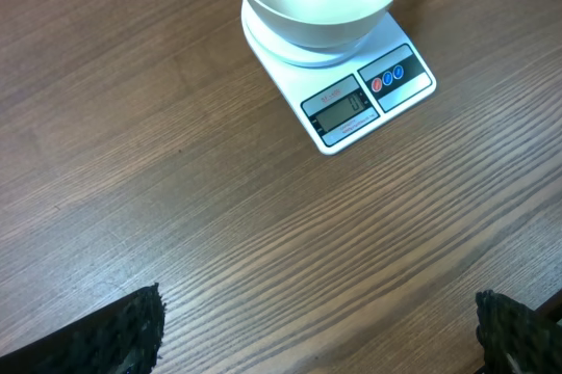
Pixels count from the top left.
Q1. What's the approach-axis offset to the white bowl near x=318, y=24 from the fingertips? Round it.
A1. 23 centimeters.

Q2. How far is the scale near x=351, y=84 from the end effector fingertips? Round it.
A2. 30 centimeters.

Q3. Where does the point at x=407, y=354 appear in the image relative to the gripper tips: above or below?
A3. Below.

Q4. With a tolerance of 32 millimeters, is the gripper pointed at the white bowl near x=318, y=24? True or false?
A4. False.

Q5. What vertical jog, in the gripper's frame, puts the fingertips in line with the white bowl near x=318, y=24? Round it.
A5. Up: 7 centimeters.

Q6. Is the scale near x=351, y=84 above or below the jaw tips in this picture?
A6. Above.

